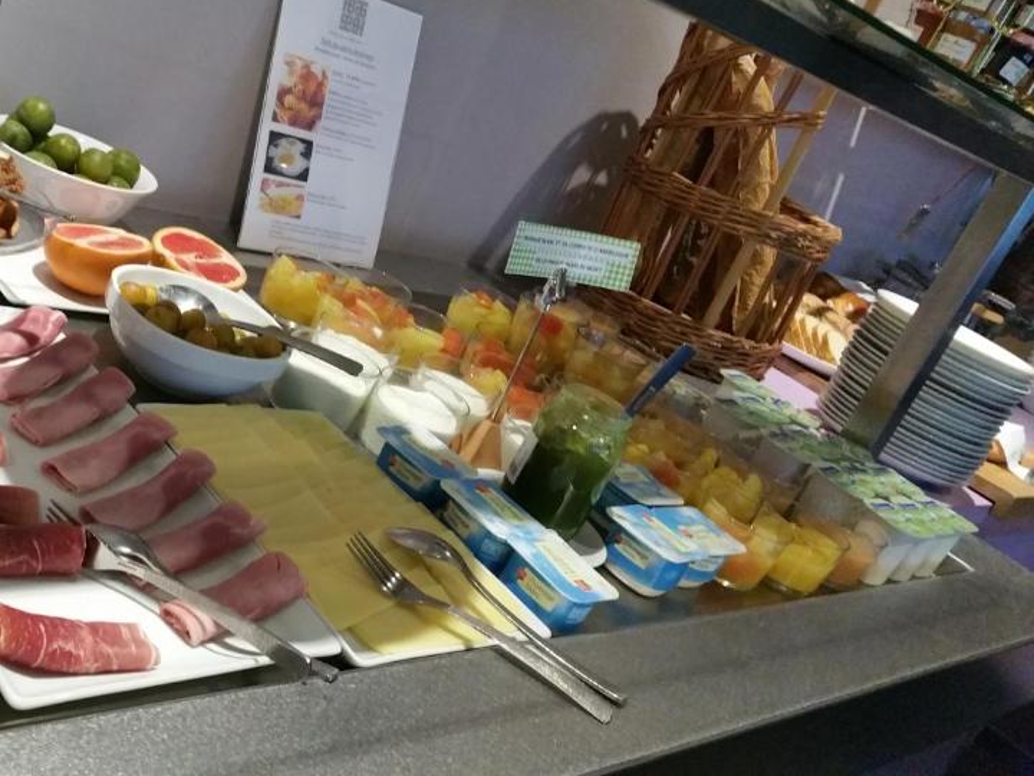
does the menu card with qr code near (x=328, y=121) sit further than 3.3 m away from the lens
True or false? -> False.
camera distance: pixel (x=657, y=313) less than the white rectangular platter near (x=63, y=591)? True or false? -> False.
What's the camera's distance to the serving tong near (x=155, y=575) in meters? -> That's 0.97 m.
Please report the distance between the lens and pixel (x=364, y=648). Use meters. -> Approximately 1.03 m.
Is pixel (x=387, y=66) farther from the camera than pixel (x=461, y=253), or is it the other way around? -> My answer is pixel (x=461, y=253).
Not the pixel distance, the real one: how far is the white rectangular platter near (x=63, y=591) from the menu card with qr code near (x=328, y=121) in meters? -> Just about 0.84 m.
